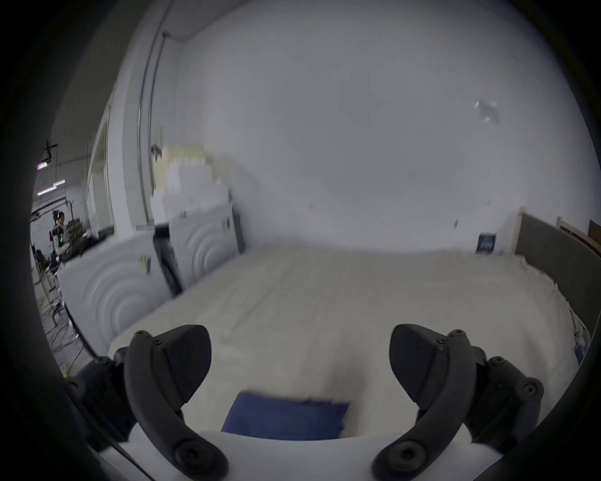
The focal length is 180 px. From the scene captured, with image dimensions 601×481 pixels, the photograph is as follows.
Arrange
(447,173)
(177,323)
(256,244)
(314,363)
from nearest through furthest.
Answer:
1. (314,363)
2. (177,323)
3. (447,173)
4. (256,244)

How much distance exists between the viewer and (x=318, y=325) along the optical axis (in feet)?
1.758

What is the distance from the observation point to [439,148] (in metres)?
0.758

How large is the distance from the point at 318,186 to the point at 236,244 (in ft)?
2.487

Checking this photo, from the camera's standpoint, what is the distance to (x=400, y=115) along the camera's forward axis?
78.0 cm

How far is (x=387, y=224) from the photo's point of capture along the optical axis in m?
1.040

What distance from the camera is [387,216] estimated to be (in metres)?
1.027

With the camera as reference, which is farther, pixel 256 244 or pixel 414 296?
pixel 256 244

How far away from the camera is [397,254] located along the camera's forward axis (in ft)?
3.179

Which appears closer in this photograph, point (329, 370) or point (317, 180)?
point (329, 370)

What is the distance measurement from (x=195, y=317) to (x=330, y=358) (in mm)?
523

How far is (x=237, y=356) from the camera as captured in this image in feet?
1.402

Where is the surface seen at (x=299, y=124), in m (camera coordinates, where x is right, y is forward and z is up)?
(-0.011, 1.017, 0.772)

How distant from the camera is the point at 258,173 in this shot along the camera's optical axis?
124.4cm

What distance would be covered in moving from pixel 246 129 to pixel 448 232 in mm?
1614

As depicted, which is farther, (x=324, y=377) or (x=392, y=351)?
(x=324, y=377)

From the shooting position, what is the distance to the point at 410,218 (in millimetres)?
974

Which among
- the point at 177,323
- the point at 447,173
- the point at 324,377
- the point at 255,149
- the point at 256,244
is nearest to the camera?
the point at 324,377

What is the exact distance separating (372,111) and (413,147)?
331mm

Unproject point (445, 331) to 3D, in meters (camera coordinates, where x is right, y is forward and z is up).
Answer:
(0.464, 0.394, -0.289)

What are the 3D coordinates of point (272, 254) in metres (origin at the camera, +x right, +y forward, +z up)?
(-0.183, 1.137, -0.087)

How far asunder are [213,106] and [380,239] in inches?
69.12

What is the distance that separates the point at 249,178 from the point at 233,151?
0.288 metres
